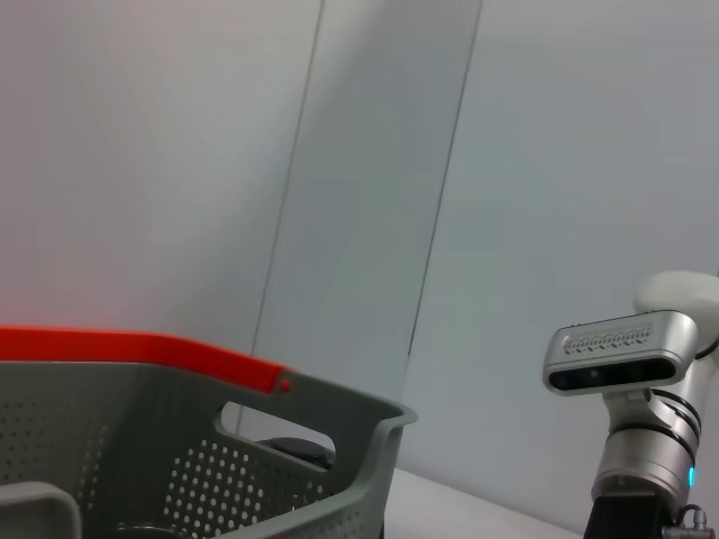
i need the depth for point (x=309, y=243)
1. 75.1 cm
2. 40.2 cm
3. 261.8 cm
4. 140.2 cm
1.
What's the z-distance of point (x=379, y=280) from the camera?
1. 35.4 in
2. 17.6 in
1.
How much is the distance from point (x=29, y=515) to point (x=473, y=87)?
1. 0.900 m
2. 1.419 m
1.
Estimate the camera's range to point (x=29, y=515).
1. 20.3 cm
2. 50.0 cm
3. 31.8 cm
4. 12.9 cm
1.
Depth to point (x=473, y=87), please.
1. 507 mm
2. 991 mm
2.
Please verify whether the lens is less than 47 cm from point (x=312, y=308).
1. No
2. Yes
1.
